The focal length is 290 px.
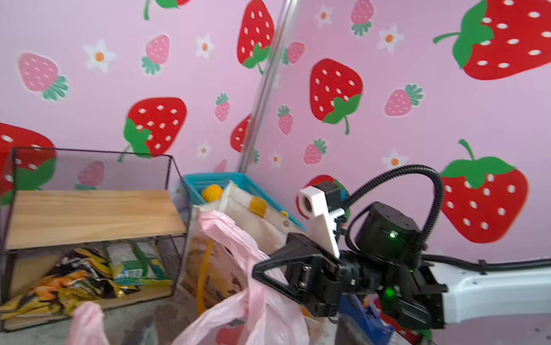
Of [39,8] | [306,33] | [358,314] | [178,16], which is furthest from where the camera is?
[306,33]

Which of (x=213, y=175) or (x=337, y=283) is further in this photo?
(x=213, y=175)

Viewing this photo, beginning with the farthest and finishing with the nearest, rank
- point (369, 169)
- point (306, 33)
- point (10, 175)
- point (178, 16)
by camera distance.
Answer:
point (306, 33)
point (369, 169)
point (178, 16)
point (10, 175)

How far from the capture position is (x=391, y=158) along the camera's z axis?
2.650ft

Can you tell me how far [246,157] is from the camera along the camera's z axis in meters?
1.09

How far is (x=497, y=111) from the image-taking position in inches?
26.37

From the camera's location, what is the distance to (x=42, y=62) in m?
0.49

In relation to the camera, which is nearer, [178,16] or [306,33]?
[178,16]

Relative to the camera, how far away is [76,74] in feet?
1.78

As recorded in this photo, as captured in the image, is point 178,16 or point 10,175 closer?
point 10,175

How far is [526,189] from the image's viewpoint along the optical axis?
66.3 cm

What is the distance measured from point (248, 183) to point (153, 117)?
1.419 feet

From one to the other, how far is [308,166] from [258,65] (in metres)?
0.36

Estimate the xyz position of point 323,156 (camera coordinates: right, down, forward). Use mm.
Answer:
(146, -47, 922)

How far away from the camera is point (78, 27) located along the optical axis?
20.17 inches

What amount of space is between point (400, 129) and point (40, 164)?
85.7cm

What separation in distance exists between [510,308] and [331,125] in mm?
590

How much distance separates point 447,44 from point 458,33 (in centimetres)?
2.7

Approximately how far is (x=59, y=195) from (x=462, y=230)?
899 mm

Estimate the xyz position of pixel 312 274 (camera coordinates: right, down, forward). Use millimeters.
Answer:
(44, 120, 368)

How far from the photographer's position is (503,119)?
666mm

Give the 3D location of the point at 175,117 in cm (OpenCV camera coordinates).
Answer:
(-28.7, -14.4, 78.1)

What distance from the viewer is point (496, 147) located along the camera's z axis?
0.68 meters
